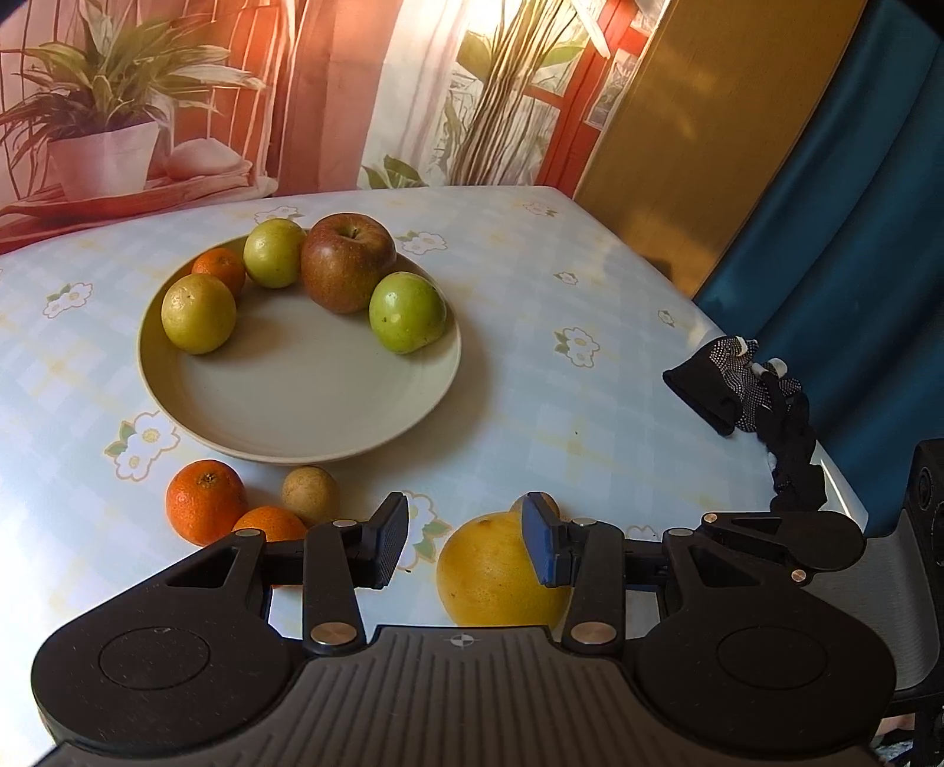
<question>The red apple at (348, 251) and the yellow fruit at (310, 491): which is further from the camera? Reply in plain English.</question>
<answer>Ranking the red apple at (348, 251) and the yellow fruit at (310, 491) by depth, the farther comes out as the red apple.</answer>
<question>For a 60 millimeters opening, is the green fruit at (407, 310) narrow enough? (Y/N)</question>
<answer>Y</answer>
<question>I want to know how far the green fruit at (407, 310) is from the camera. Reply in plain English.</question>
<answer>The depth of the green fruit at (407, 310) is 248 millimeters.</answer>
